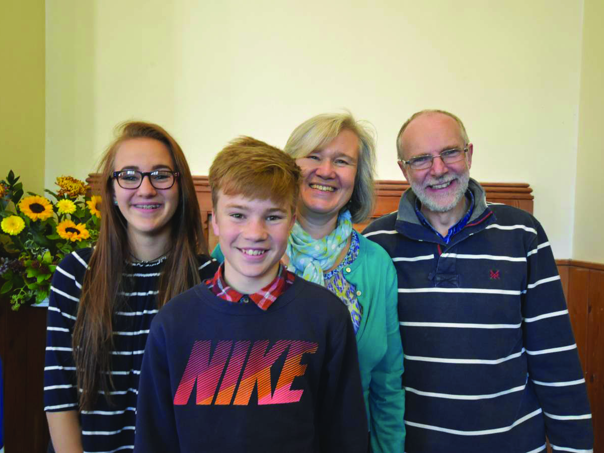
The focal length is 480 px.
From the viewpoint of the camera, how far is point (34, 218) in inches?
79.5

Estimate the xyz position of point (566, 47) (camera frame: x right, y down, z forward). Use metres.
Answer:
(1.59, -1.08, 2.86)

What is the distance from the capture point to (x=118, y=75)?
9.31 feet

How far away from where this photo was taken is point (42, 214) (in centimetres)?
204

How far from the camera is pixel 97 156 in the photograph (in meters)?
2.83

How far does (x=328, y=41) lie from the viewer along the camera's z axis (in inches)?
113

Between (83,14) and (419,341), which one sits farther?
(83,14)

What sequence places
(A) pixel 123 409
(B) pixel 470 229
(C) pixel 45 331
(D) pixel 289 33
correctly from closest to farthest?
(A) pixel 123 409, (B) pixel 470 229, (C) pixel 45 331, (D) pixel 289 33

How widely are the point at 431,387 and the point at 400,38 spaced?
2.23m

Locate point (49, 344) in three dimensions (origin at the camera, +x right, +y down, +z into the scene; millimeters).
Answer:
(-641, 298, 1211)

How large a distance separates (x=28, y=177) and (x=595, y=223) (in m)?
3.13

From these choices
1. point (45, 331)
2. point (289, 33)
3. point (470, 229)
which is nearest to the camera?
point (470, 229)

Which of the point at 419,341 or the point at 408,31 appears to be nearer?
the point at 419,341

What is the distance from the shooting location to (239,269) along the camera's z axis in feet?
3.28

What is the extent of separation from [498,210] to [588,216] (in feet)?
5.22

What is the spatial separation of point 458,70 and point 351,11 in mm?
742

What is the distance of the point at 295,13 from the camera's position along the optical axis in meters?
2.87

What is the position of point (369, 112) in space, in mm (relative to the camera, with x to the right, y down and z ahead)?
(410, -687, 2885)

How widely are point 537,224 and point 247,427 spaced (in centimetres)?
105

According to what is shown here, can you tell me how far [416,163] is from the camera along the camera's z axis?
1.49 m

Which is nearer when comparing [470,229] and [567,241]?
[470,229]

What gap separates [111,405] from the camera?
1.17m

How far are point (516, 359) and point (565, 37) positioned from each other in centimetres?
232
